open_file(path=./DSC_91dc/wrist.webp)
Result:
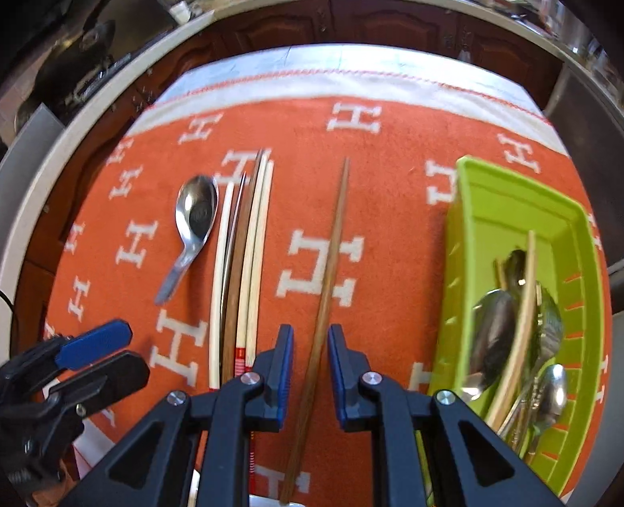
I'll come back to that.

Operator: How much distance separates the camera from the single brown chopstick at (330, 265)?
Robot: About 5.8 in
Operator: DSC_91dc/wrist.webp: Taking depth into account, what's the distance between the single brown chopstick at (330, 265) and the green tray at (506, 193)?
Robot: About 4.9 in
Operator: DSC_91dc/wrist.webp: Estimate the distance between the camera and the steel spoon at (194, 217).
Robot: About 6.9 in
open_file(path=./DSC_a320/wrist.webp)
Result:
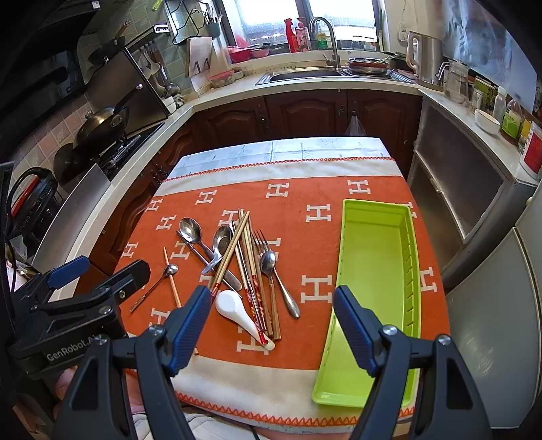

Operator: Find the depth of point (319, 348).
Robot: About 9.4 in
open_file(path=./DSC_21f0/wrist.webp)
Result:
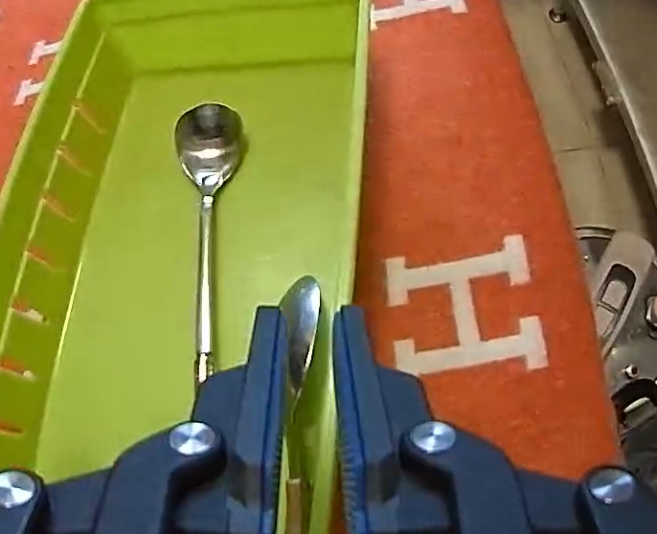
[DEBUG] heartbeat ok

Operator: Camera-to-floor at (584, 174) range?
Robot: About 34.2 in
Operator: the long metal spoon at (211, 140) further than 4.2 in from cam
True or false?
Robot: True
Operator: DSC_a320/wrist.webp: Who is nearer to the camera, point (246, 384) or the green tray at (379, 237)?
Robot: Point (246, 384)
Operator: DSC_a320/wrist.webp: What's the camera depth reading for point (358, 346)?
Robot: About 3.2 in
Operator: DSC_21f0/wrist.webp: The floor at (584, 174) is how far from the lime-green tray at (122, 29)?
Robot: About 32.4 in
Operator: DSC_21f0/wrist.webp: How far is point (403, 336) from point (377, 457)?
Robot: About 4.0 in
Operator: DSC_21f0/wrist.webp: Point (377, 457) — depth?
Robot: About 3.2 in
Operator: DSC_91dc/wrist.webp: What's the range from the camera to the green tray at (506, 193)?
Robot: About 4.5 in
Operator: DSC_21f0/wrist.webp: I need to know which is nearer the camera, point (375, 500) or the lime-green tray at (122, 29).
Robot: Point (375, 500)
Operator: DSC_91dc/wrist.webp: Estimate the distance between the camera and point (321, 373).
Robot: About 4.8 in
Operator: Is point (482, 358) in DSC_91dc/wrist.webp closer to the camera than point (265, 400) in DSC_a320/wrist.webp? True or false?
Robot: True
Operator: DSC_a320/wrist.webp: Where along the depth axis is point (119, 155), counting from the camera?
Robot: About 24.0 in
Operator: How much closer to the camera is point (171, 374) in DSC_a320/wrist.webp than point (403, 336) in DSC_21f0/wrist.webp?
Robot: 4.7 in
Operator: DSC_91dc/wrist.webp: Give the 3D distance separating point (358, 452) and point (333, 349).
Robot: About 2.8 in
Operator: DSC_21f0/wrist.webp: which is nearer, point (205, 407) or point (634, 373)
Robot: Point (205, 407)
